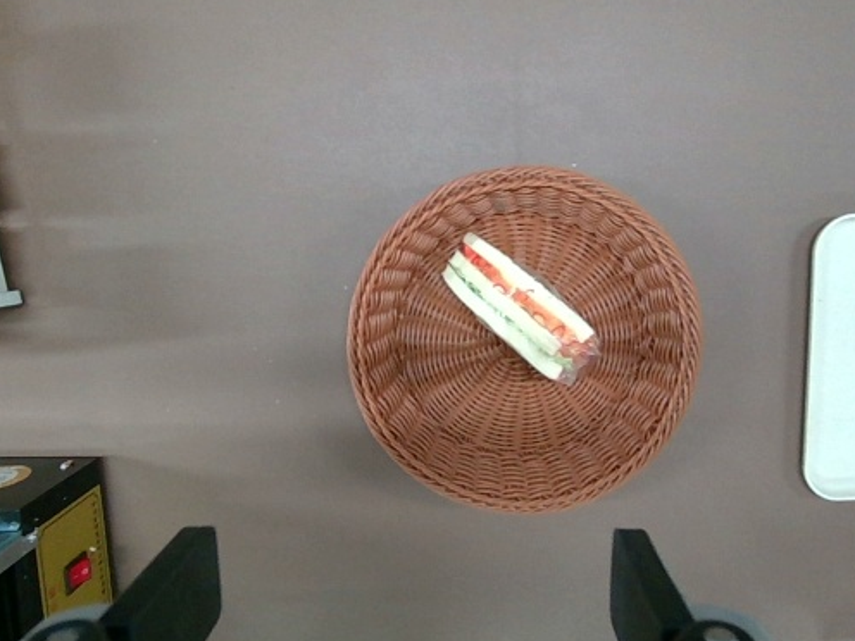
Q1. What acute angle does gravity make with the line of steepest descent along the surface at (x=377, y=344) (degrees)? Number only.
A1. 36

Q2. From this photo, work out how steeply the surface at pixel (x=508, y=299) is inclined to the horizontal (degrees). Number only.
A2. 44

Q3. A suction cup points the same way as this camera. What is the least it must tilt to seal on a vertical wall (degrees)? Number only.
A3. 81

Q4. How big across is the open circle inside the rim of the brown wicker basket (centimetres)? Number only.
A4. 27

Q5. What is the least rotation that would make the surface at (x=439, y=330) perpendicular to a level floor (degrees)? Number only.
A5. 88

